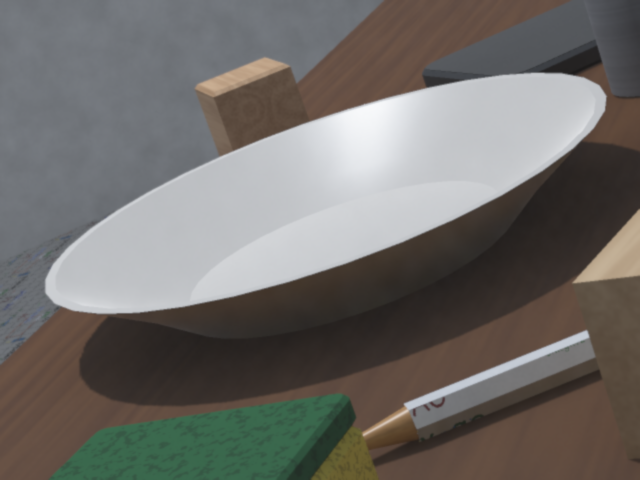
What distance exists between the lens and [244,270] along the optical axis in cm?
52.3

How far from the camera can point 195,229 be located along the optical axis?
0.553m

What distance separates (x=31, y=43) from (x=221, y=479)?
3794mm

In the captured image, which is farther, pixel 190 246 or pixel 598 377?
pixel 190 246

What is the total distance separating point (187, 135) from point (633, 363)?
12.829ft

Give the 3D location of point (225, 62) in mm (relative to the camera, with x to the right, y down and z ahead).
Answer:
(-221, -416, 4228)

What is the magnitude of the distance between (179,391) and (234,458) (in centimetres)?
13.1

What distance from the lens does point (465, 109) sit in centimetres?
55.5

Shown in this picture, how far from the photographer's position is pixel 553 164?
0.451 m

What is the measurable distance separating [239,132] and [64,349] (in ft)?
0.517

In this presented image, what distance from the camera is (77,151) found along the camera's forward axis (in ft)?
13.464

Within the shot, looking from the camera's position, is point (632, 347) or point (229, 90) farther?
point (229, 90)

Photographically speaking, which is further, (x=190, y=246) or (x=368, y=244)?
(x=190, y=246)

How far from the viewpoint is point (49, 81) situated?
4.057 metres

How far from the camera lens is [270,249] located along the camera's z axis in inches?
21.03

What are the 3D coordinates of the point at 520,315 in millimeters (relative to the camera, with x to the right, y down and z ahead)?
(47, 18, 425)

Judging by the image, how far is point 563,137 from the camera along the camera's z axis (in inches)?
19.49
